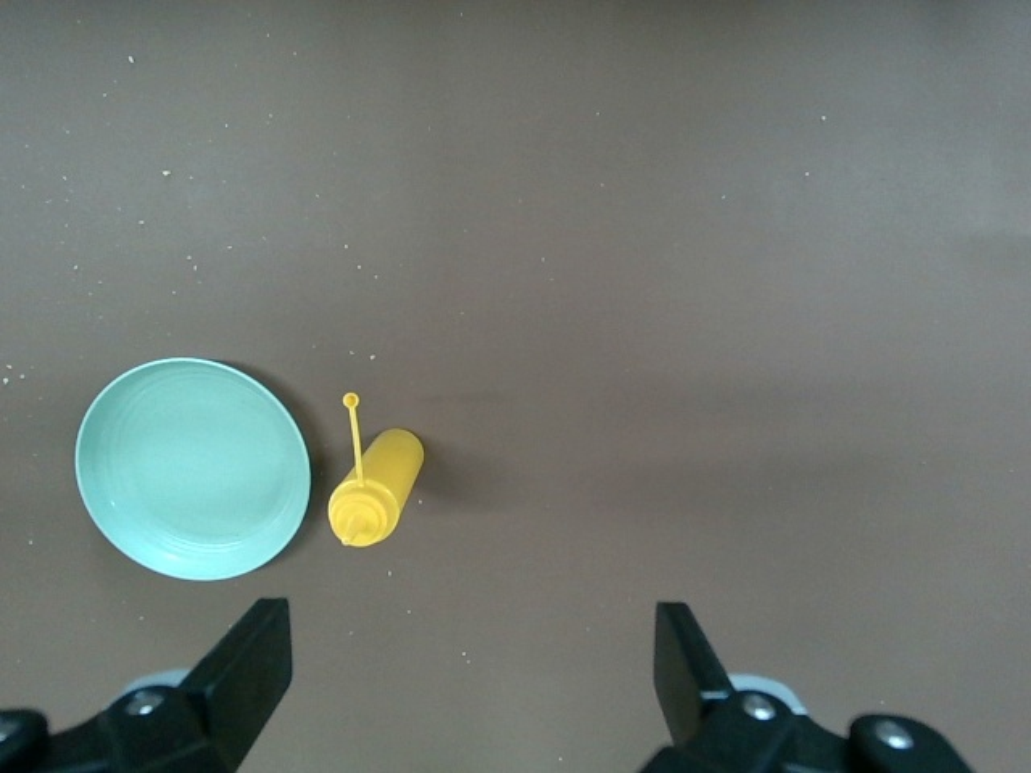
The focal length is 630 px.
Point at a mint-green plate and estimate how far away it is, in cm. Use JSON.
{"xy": [190, 458], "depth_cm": 54.7}
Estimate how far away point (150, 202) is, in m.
0.512
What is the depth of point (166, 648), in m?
0.585
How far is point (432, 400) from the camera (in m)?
0.547
